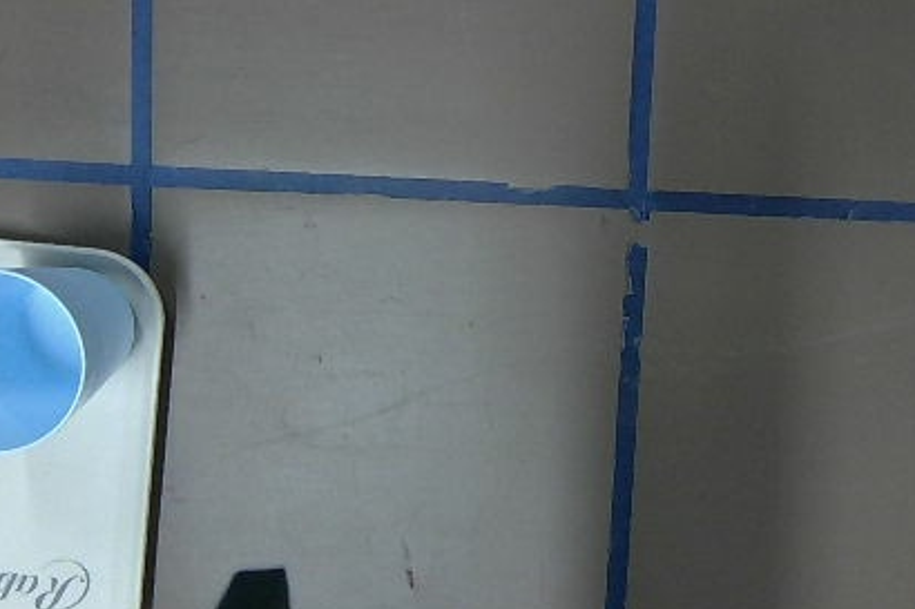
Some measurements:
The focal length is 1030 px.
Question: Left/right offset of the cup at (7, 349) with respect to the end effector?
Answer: Left by 254 mm.

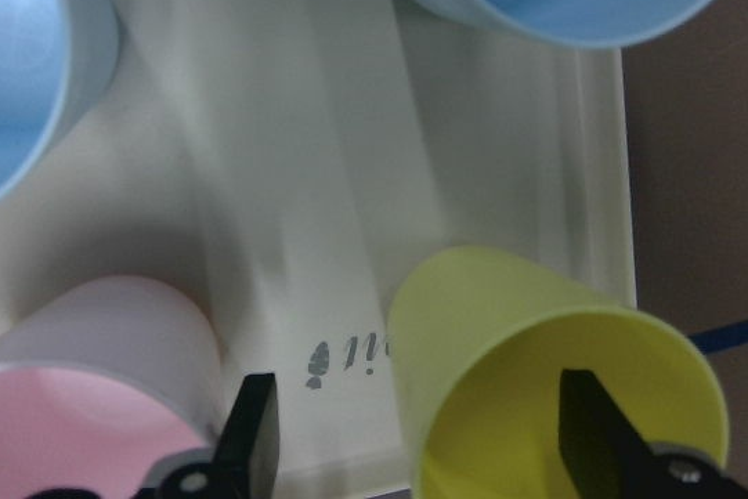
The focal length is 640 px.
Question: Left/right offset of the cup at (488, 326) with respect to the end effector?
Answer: Right by 15 mm.

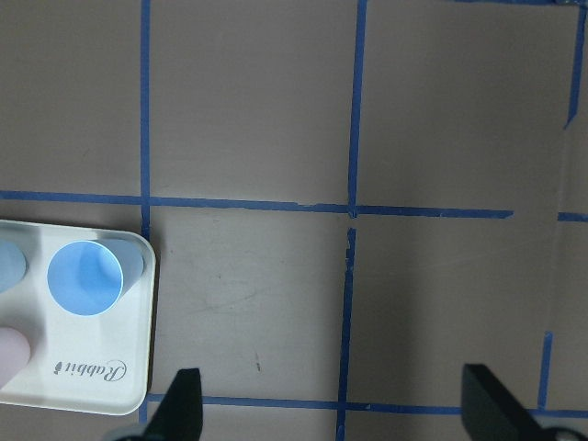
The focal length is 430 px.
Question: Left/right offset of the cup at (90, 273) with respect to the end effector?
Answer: Left by 246 mm.

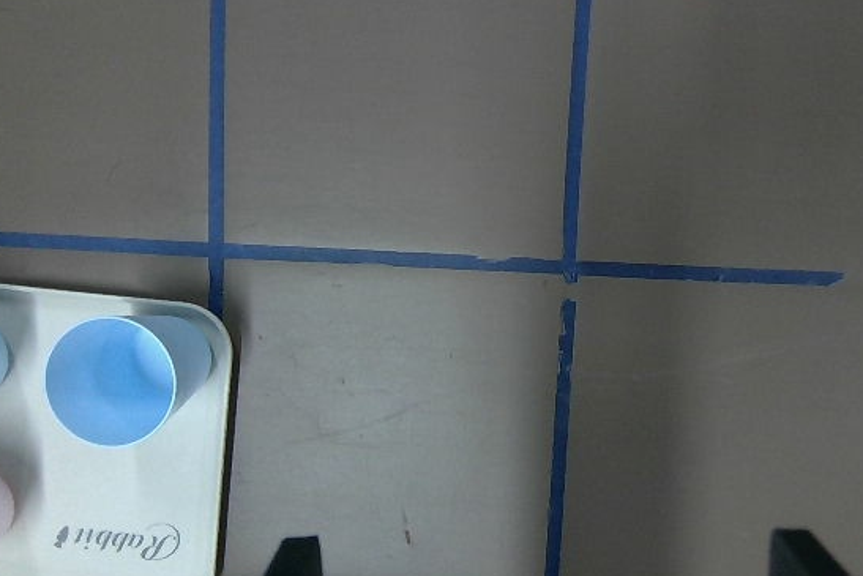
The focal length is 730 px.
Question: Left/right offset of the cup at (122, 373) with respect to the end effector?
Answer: Left by 253 mm.

